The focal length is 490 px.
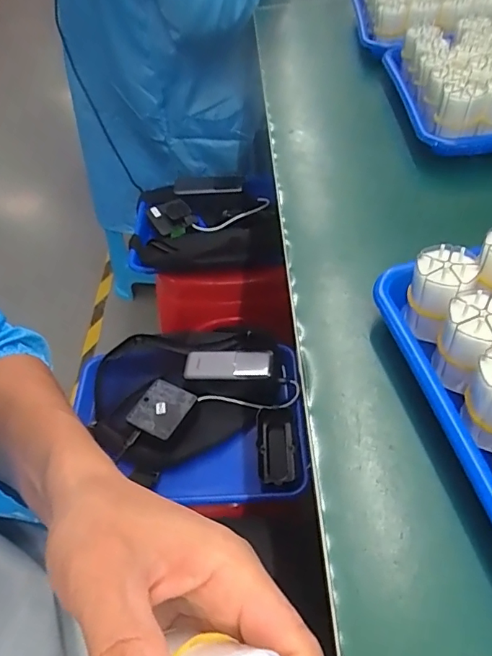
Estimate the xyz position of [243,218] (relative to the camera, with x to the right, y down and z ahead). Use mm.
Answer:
(-5, -197, 876)

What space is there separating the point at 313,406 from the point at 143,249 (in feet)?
1.90

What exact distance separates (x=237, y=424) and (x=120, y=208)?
0.79 m

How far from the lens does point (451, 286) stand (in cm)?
29.6

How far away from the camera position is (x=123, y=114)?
3.524 ft

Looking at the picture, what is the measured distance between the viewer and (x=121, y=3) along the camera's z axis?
2.884 ft

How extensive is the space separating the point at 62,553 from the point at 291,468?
494 mm

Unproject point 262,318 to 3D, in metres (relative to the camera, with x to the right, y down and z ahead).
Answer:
(0.030, -0.016, 0.854)

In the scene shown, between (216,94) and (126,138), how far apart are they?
275 millimetres

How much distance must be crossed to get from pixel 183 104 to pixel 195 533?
0.96 metres

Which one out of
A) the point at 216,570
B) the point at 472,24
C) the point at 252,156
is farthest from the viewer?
the point at 252,156

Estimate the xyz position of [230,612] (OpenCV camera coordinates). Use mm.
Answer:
(-6, 104, 178)

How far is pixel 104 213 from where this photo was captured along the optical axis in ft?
4.31

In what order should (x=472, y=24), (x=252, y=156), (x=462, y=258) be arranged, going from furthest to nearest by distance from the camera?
1. (x=252, y=156)
2. (x=472, y=24)
3. (x=462, y=258)

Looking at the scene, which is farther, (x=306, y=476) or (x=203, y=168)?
(x=203, y=168)

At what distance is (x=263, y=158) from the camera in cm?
109.4

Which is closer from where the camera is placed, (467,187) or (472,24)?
(467,187)

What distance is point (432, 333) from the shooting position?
330 mm

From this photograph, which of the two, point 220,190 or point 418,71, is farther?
point 220,190

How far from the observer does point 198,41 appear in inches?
34.39

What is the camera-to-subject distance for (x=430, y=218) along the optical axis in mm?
593

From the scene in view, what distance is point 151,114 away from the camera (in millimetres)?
1021

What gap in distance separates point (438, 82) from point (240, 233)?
36.4cm
